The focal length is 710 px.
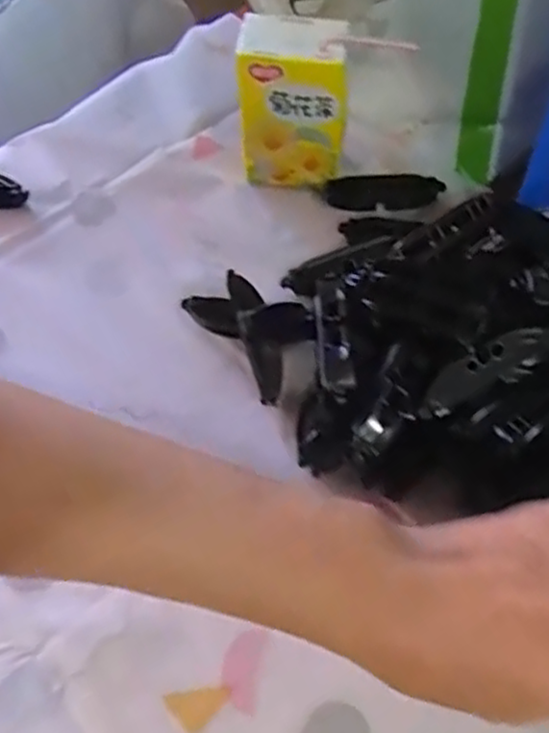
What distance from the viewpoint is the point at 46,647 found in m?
0.36

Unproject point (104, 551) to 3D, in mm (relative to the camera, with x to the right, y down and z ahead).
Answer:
(-60, 65, 259)

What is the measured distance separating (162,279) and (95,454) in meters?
0.21

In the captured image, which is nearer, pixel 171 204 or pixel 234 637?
pixel 234 637

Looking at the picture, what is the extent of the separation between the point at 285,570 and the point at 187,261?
0.26m

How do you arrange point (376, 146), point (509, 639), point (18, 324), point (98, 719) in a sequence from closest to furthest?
point (509, 639)
point (98, 719)
point (18, 324)
point (376, 146)

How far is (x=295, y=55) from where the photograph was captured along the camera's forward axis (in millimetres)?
403

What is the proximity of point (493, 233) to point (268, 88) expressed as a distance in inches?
6.38

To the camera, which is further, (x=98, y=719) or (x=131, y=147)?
(x=131, y=147)

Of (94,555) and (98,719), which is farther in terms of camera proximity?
(98,719)

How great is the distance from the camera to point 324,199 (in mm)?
486

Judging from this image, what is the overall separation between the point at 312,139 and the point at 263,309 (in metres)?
0.14

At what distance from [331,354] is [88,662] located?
19.0 centimetres

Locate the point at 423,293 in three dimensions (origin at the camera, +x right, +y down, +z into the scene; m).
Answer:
(0.083, -0.041, 0.394)

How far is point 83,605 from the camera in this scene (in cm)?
36.3

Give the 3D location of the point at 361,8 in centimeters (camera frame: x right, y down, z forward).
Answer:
(5.1, -21.3, 41.5)

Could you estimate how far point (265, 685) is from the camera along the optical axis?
0.34 metres

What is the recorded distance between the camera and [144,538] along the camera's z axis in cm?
25.4

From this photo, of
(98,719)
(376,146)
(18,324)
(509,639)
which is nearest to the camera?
(509,639)

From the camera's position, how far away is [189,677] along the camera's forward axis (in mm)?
349

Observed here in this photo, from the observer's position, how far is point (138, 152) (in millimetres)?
508

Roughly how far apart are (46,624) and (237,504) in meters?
0.16

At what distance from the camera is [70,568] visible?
266 mm
